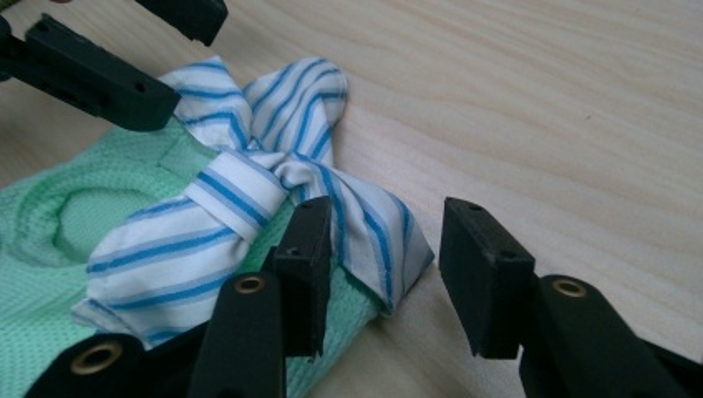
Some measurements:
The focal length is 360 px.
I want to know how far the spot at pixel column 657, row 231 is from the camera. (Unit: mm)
120 mm
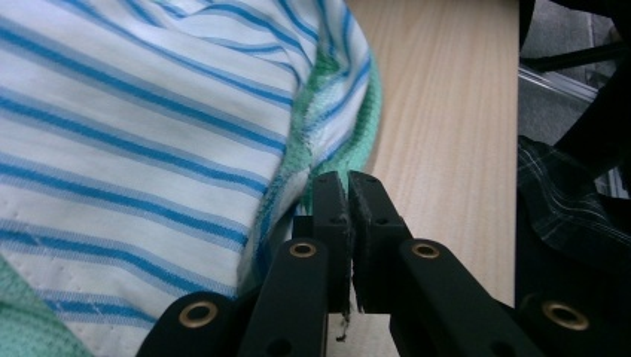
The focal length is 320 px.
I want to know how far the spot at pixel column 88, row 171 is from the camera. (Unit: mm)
96 mm
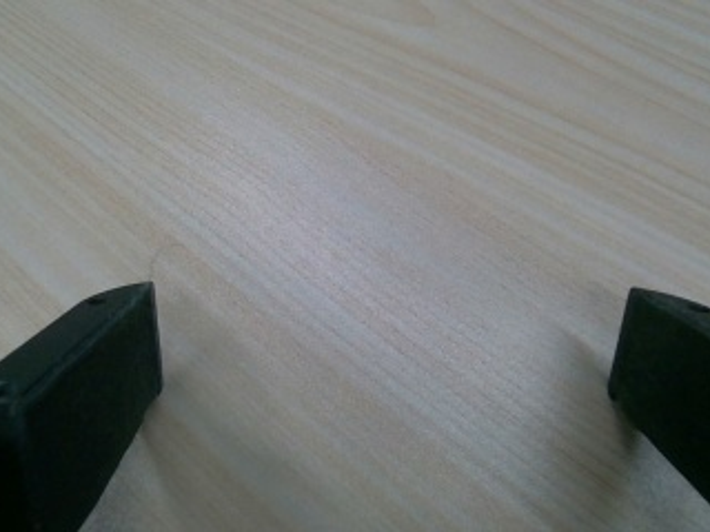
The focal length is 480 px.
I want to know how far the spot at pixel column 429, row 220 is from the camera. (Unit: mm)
118 mm
